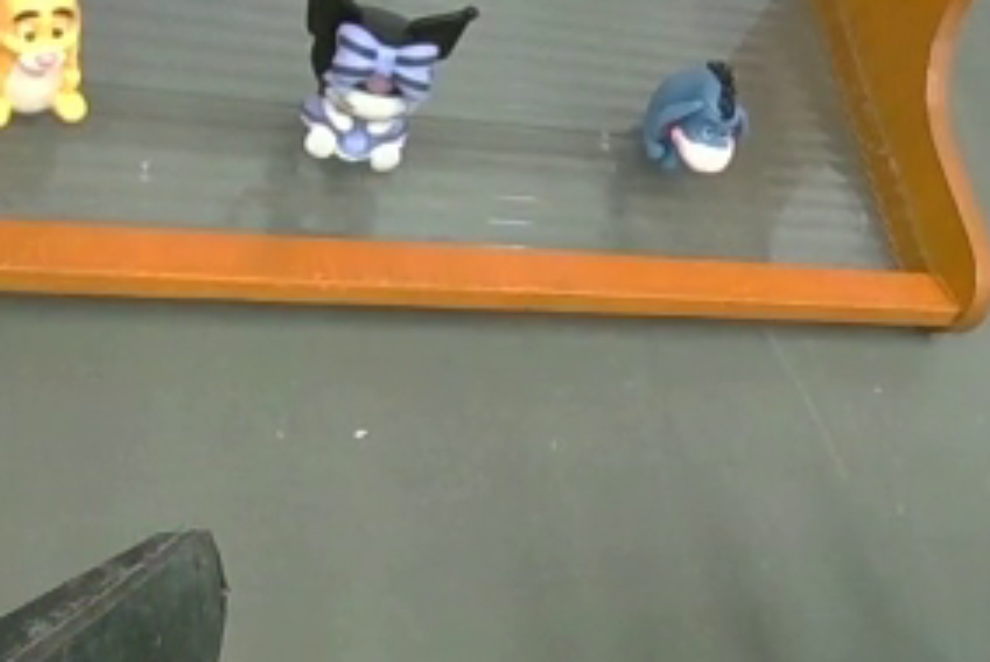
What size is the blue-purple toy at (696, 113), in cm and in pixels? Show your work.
Real size ≈ 3.5 cm
Edge pixels: (696, 68), (696, 169)
Size in the image = 169 - 68 = 101 px
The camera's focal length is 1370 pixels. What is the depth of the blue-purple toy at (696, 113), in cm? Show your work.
Distance = focal length × real size / size in the image = 1370 × 3.5 / 101 = 47.5 cm
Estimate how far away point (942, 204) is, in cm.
52.0
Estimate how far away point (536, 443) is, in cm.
43.7
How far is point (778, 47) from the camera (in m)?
0.566
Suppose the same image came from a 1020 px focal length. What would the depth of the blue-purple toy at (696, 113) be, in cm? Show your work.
Distance = focal length × real size / size in the image = 1020 × 3.5 / 101 = 35.3 cm
